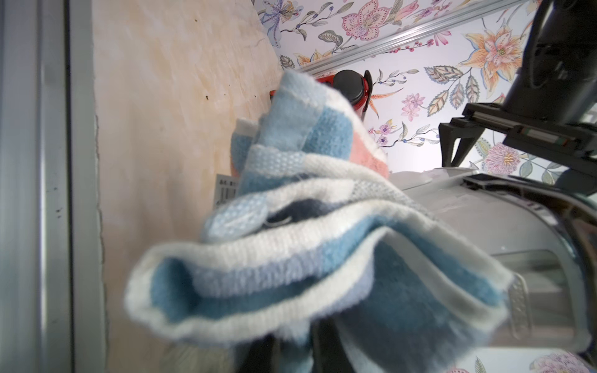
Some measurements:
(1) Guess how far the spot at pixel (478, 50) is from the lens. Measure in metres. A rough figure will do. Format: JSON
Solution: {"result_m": 0.73}
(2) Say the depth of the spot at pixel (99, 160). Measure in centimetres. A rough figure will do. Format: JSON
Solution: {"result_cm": 10}
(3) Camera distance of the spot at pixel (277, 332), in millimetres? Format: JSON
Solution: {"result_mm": 60}
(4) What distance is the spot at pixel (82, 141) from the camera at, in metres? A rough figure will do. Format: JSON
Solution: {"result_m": 0.10}
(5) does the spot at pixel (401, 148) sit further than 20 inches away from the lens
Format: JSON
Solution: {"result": true}
